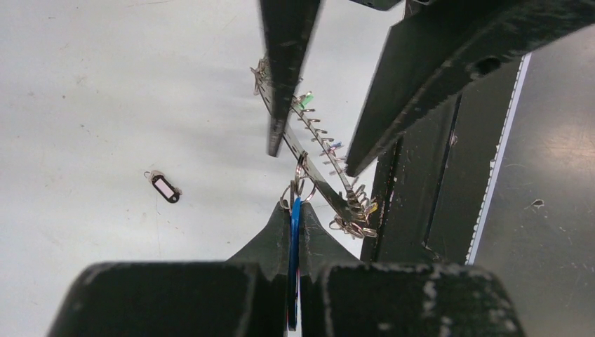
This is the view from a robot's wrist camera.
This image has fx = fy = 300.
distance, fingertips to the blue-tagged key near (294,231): 2 inches
